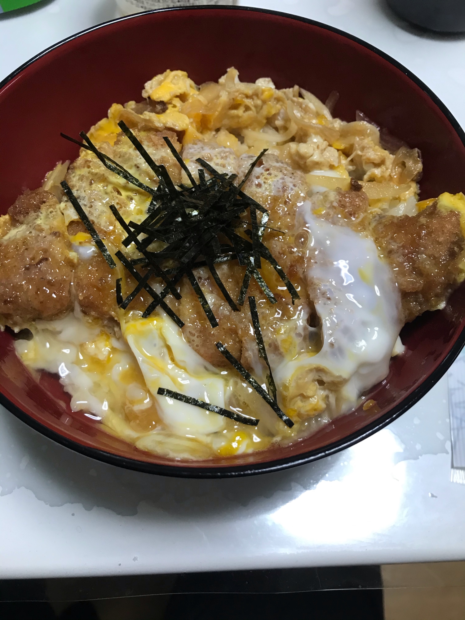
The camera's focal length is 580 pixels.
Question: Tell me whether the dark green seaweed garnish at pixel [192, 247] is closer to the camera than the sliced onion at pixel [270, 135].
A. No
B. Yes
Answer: B

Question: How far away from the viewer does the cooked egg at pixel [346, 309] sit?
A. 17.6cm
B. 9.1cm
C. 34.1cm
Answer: A

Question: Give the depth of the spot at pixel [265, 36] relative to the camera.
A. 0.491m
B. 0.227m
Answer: B

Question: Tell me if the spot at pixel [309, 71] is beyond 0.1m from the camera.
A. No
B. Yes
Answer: B

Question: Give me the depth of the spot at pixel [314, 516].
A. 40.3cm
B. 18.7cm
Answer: B

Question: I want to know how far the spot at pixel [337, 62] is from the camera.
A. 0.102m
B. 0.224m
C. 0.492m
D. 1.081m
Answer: B

